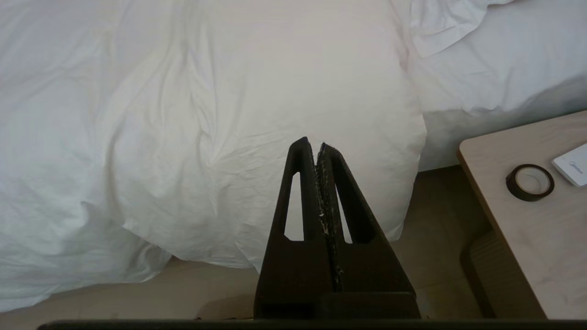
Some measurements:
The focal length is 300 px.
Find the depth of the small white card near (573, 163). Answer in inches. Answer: It's about 17.4 inches away.
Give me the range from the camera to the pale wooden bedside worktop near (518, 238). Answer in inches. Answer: Maybe 16.8 inches.
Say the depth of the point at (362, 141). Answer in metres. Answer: 0.451 metres or so.
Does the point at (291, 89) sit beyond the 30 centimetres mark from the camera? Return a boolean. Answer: true
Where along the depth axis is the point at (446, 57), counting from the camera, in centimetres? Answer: Maybe 49.5 centimetres.
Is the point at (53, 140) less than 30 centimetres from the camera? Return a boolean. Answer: false
